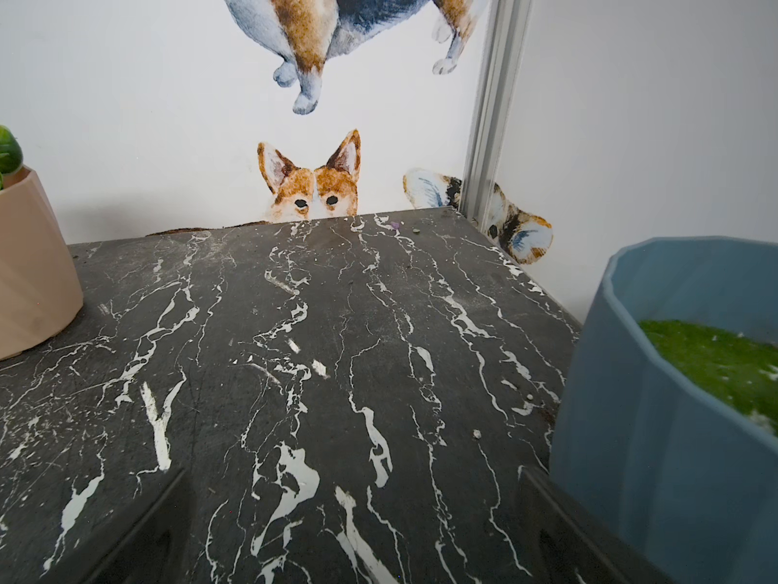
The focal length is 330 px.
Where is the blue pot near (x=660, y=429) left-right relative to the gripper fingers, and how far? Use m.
From here, 0.094 m to the right.
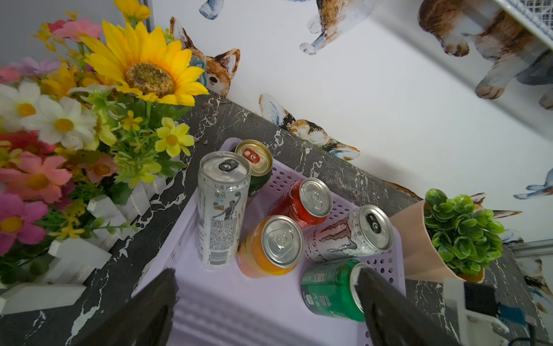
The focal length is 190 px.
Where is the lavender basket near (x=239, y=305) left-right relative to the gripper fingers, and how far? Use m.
From here, 0.042 m to the left.
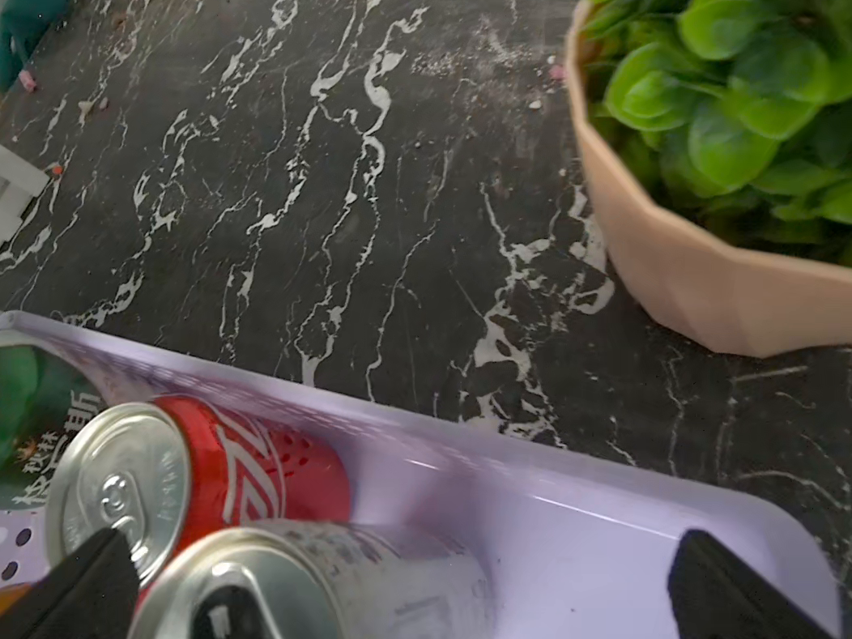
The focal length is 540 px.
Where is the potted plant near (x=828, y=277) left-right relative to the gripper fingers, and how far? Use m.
From here, 0.097 m to the right.
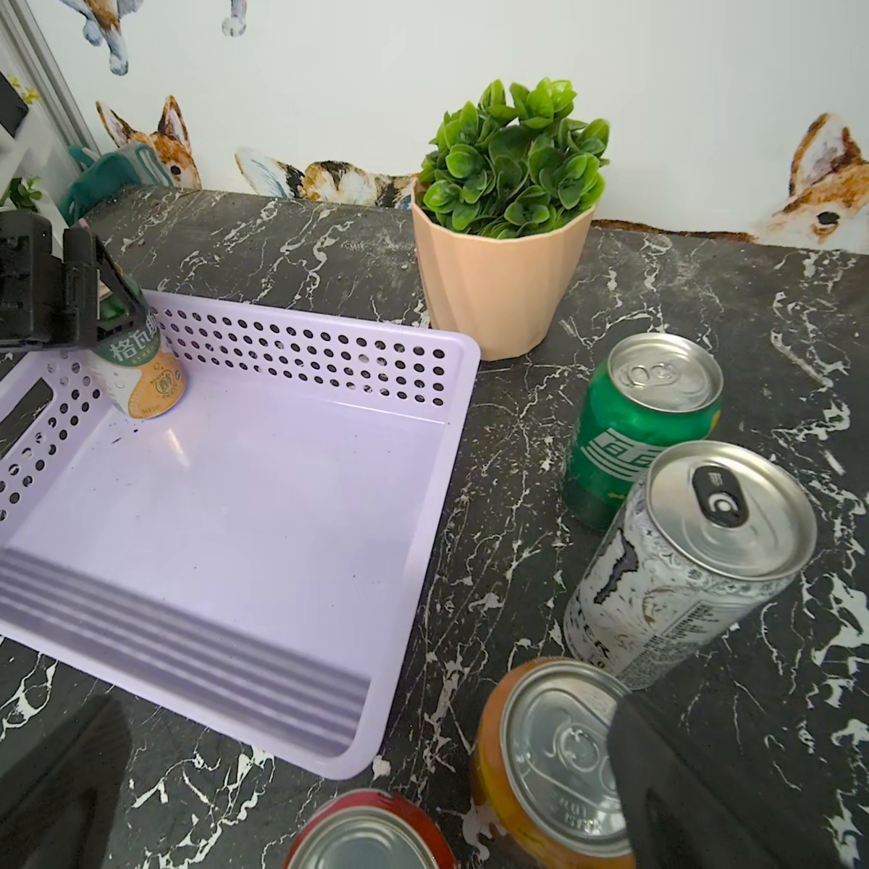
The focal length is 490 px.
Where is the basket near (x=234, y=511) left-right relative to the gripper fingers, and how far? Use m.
From here, 0.106 m to the left.
